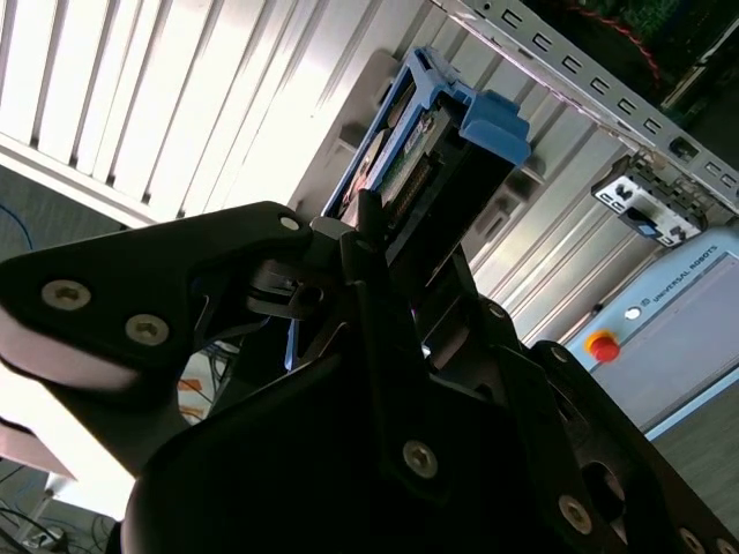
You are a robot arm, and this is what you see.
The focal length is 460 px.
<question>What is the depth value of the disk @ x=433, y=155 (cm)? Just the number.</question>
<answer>13.3</answer>
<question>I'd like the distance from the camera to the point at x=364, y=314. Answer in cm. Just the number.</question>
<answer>9.1</answer>
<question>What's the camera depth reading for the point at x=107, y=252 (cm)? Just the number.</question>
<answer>8.0</answer>
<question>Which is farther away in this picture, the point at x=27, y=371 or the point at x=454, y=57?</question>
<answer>point at x=454, y=57</answer>
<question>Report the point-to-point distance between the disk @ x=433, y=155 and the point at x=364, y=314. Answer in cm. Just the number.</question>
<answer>6.4</answer>
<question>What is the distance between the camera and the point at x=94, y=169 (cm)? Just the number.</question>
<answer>48.2</answer>
